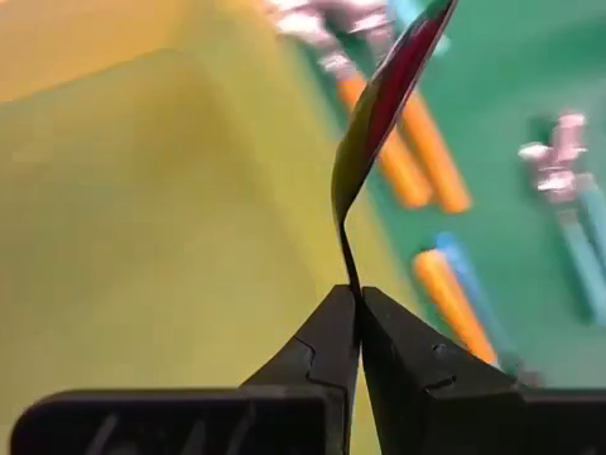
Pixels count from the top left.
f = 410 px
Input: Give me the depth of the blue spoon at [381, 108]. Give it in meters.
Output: 0.088 meters
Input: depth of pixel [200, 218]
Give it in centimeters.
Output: 20.7 centimeters
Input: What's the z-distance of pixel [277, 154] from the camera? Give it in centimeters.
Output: 22.8 centimeters
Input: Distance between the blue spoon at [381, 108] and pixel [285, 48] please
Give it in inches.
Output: 6.5 inches
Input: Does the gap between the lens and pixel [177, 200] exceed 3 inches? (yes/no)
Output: Yes
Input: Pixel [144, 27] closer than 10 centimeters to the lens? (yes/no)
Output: No
